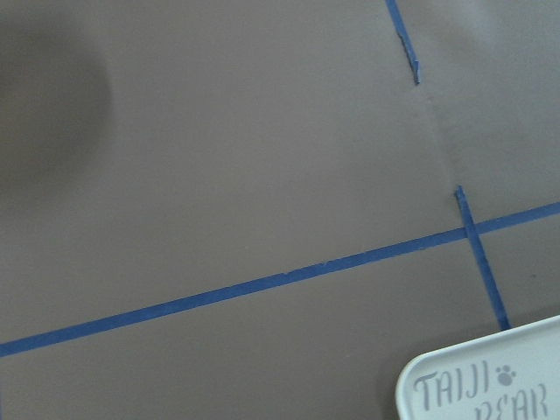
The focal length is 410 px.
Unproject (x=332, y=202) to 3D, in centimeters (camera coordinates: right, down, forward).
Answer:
(4.6, -0.9, 35.5)

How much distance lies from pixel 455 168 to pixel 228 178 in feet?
0.672

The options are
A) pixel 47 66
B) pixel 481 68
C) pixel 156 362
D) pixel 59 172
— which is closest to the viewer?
pixel 156 362

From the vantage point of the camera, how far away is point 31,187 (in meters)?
0.341

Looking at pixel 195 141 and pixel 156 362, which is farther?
pixel 195 141

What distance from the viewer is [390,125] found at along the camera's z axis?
0.376 meters

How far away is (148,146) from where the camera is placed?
0.356 m

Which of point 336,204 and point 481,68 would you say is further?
point 481,68

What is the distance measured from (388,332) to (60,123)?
0.331 m

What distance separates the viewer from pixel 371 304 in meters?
0.336

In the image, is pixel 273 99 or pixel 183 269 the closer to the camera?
pixel 183 269

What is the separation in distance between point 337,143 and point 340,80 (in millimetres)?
63

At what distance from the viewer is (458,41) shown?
15.85 inches

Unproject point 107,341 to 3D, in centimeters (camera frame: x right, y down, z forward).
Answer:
(-13.5, 10.1, 31.6)

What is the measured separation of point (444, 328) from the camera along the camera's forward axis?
33.5cm

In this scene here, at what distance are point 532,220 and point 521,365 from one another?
4.92 inches

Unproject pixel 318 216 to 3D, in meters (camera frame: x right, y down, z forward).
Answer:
(0.033, 0.004, 0.351)

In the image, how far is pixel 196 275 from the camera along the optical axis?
0.333m

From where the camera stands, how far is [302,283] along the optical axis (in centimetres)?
33.6

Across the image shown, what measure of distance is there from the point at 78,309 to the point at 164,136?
160mm

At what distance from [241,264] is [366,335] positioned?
116 millimetres

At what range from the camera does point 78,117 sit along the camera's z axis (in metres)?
0.359

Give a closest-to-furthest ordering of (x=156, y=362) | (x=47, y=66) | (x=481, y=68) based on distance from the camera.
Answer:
(x=156, y=362) < (x=47, y=66) < (x=481, y=68)
